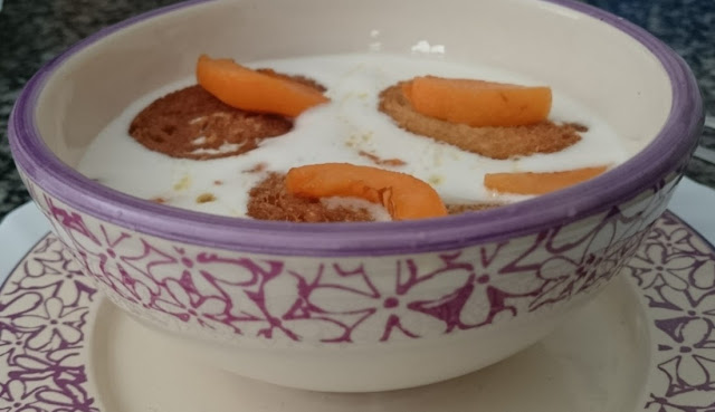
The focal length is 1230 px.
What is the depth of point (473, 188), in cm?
26.2
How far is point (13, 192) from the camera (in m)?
0.368
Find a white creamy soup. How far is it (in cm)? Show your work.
Location: (337, 139)
Edge pixels: (83, 161), (606, 125)
Size in pixels = √((606 - 83)² + (161 - 125)²) = 524 px
Real size ≈ 12.0 cm
Depth = focal length × real size / size in pixels = 1230 × 12.0 / 524 = 28.2 cm
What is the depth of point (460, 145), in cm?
28.0
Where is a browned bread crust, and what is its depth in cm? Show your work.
Location: (479, 134)
Edge pixels: (381, 109), (578, 141)
Size in pixels = √((578 - 381)² + (141 - 109)²) = 200 px
Real size ≈ 4.6 cm
Depth = focal length × real size / size in pixels = 1230 × 4.6 / 200 = 28.3 cm
